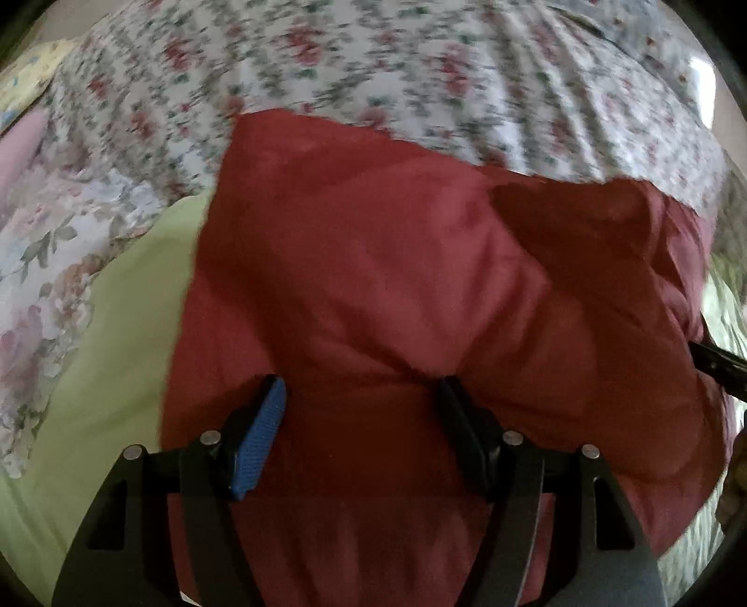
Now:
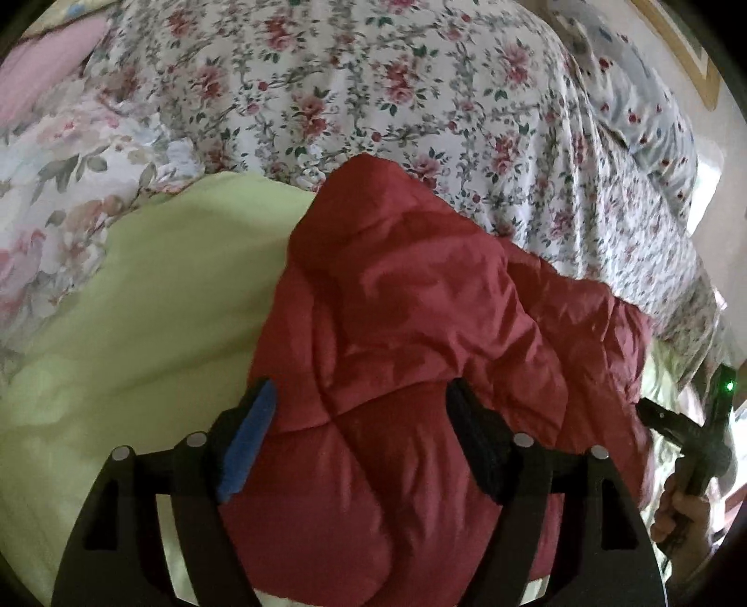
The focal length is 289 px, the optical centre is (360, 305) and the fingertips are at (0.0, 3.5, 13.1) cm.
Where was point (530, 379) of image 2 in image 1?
[540, 339]
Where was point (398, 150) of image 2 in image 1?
[335, 112]
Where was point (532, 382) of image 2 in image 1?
[543, 342]
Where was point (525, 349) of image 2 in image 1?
[527, 300]
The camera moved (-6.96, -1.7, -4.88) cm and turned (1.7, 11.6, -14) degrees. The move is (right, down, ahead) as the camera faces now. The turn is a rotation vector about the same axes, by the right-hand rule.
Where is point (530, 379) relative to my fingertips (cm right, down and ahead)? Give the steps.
In image 1: (540, 339)
Lens distortion: too large to triangulate
Depth by eye ≈ 15.5 cm
Right of the camera ≈ 10.8 cm
Down from the camera ≈ 4.7 cm
Offset = (right, down, depth) - fingertips = (10.8, 4.7, 15.5) - (0.0, 3.5, 13.1) = (10.8, 1.2, 2.4) cm
Between the fingers? no
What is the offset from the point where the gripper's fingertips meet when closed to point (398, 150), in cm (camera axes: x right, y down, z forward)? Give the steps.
In image 1: (335, 112)
Lens distortion: significant, but it mostly cancels in the depth
Corrected for the turn = (335, 112) rotated by (-1.7, -11.6, 14) degrees = (323, 113)
Shift in x = 323 - 398 = -75 px
Pixels from centre = 323 - 360 = -37 px
Depth = (focal length · move right - pixels from centre · move ahead) / shift = (289 · (-6.96) - (-37) · (-4.88)) / (-75) = (-2011.44 - 180.56) / (-75) = -2192 / (-75) = 29.2 cm
Right of the camera ≈ 4.4 cm
Down from the camera ≈ -17.6 cm
Offset = (right, down, depth) - fingertips = (4.4, -17.6, 29.2) - (0.0, 3.5, 13.1) = (4.4, -21.1, 16.1) cm
Between the fingers? no
